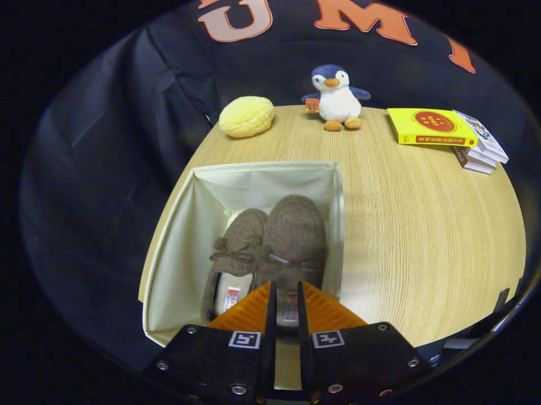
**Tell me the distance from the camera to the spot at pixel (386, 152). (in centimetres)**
38.5cm

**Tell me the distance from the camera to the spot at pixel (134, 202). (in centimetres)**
68.2cm

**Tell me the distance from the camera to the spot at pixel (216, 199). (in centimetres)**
30.1cm

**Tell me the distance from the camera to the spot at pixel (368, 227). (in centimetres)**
30.4cm

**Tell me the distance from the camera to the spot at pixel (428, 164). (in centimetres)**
33.2cm

